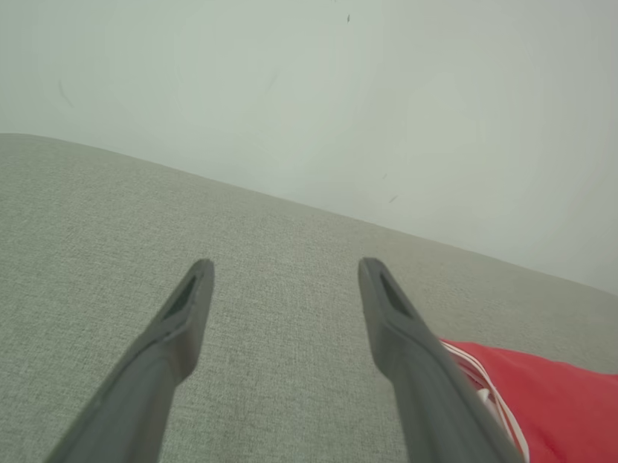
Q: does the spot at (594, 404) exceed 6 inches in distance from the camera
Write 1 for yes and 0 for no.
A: 1
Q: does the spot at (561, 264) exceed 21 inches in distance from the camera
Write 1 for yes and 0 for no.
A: 1
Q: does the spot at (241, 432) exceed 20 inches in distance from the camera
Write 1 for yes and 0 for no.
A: 0
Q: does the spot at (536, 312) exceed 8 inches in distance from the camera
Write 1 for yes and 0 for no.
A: 1
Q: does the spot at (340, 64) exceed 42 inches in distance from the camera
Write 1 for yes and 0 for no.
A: 0
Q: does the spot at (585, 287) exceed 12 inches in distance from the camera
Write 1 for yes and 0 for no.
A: 1
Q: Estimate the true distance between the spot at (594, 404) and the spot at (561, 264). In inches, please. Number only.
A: 25.5
